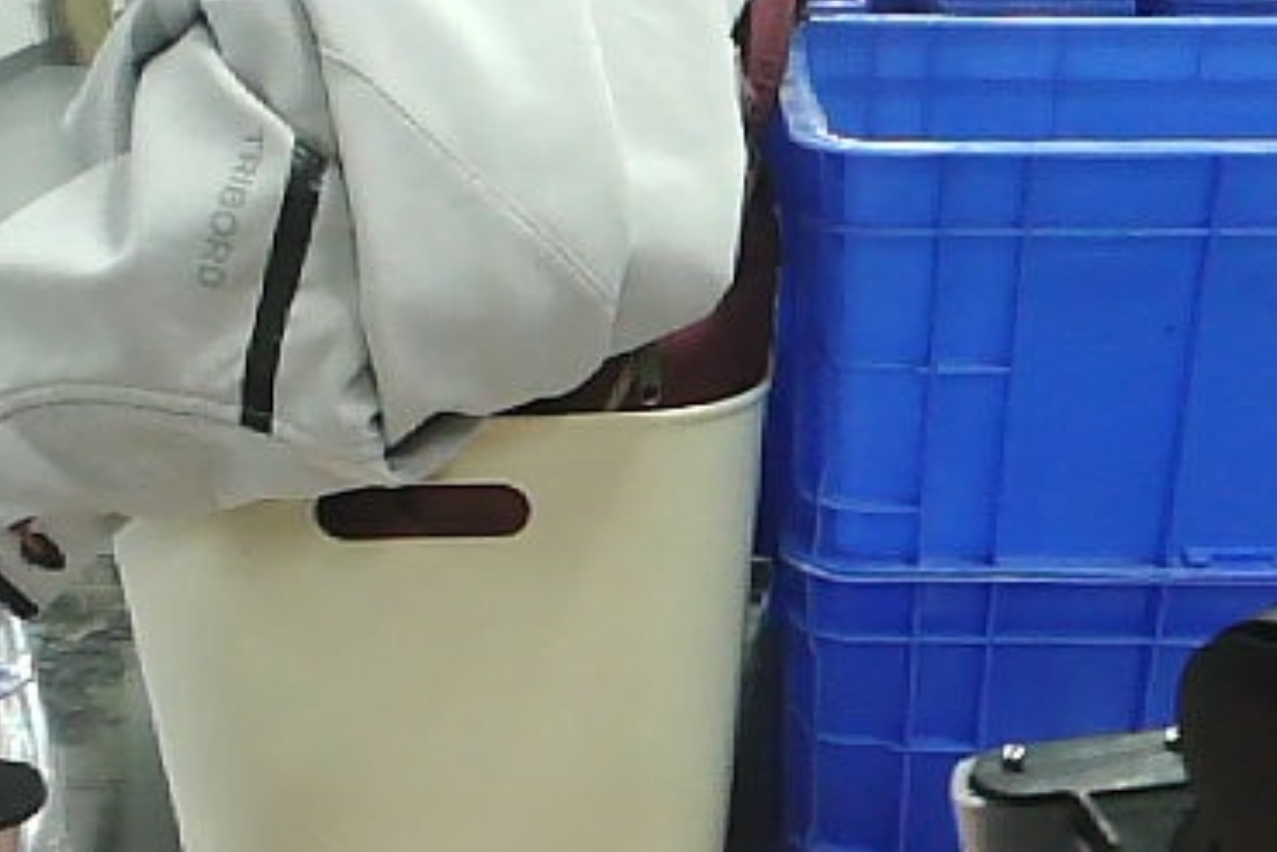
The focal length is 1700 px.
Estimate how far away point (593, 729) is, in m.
0.662
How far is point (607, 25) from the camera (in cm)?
55.6
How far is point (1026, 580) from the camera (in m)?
0.642
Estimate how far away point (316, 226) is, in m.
0.488
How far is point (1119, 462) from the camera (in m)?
0.627
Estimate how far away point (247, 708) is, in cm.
64.8
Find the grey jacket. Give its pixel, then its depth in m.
(378, 140), 0.482 m
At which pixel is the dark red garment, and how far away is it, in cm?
(725, 361), 63.8 cm
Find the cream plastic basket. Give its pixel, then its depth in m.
(496, 677), 0.649 m
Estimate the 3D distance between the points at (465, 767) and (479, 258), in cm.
23.3
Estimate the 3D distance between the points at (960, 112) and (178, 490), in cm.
48.8
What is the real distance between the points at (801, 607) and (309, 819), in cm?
21.2
